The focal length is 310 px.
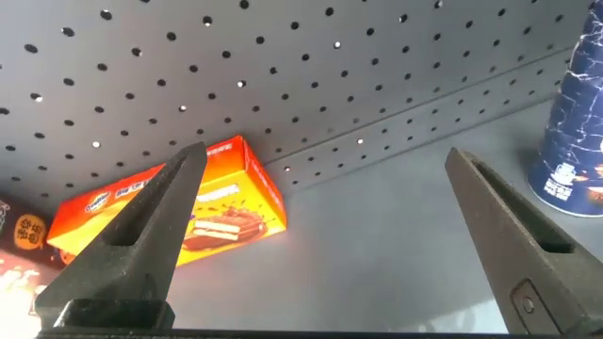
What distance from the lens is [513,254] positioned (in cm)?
8.5

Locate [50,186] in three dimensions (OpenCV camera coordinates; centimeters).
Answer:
(-20.8, 1.1, 25.0)

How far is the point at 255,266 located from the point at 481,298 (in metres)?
0.186

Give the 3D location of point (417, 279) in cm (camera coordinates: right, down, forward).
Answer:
(9.2, 8.4, 24.3)

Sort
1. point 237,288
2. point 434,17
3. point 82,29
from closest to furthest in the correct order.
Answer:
point 82,29, point 434,17, point 237,288

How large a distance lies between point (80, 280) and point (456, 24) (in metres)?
0.266

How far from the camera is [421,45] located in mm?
234

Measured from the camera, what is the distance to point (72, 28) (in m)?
0.174

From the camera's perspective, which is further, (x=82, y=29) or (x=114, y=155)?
(x=114, y=155)

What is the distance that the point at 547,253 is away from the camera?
76 millimetres

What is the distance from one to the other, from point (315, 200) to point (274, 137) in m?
0.084

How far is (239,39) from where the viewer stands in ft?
0.655

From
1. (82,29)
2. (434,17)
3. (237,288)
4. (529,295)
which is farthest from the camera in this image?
(237,288)

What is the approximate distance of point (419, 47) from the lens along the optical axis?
235 millimetres

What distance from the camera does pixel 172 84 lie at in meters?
0.212

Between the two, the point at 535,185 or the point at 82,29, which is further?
the point at 535,185

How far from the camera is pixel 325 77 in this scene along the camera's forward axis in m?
0.235

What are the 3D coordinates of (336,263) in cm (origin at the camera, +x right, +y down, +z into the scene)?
(3.0, 7.9, 27.0)

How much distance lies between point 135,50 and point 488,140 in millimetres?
314

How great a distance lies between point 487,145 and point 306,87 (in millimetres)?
192

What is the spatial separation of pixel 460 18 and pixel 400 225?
0.171 metres

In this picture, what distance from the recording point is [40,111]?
205 mm
